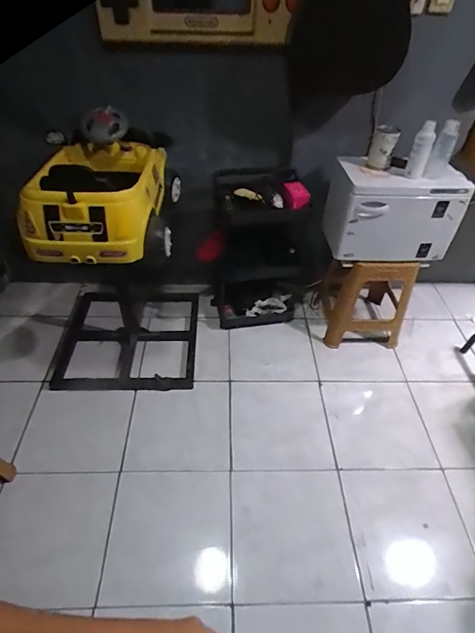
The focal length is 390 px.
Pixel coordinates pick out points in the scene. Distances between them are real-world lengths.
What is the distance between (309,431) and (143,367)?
29.19 inches

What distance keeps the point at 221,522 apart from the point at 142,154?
1335mm

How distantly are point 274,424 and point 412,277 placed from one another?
855 millimetres

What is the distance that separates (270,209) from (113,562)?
137.5cm

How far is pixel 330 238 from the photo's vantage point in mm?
1740

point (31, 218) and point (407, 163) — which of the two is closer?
point (31, 218)

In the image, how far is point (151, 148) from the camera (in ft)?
4.74

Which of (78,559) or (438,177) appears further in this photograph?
(438,177)

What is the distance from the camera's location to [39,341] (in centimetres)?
176.0

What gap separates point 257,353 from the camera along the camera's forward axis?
5.933 feet

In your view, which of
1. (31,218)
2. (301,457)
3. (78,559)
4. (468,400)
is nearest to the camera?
(31,218)

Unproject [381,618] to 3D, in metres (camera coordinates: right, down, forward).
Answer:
(0.424, 0.888, 1.133)

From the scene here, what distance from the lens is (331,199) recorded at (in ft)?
5.54

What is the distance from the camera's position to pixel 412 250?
157.6cm

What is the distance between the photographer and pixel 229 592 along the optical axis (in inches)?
45.24

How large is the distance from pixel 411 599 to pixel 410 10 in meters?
1.93

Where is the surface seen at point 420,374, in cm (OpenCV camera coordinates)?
(89.3, 28.4, 188.4)

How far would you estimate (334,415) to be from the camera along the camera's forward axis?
5.203 feet

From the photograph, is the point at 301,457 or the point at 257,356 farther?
the point at 257,356

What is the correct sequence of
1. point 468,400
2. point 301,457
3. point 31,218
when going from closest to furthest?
point 31,218
point 301,457
point 468,400

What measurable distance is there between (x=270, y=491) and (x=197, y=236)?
982 mm

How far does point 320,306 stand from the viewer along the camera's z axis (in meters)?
2.14

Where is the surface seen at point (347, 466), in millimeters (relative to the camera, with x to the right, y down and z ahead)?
(412, 560, 1439)
